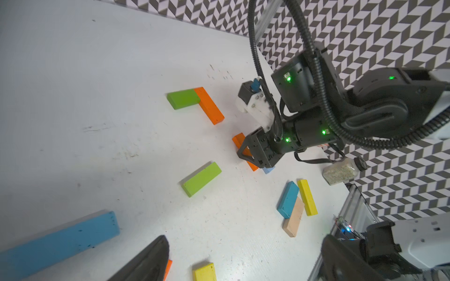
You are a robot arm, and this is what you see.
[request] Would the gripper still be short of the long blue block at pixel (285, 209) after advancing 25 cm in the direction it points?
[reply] no
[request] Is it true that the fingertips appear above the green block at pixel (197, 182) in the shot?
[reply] No.
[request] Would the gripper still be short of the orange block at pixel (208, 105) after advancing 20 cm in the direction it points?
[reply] yes
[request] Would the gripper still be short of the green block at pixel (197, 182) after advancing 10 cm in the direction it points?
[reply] yes
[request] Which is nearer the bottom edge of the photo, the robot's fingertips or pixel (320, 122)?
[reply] The robot's fingertips are nearer the bottom of the photo than pixel (320, 122).
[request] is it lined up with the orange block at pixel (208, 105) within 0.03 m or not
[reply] no
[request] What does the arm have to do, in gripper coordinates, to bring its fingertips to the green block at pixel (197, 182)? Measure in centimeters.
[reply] Using the gripper's own axes, the move from the fingertips to the green block at pixel (197, 182) is 7.3 cm to the left, 8.7 cm down and 16.4 cm forward.
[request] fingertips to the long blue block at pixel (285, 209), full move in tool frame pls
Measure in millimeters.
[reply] Shift 104 mm to the right, 184 mm down and 199 mm forward.
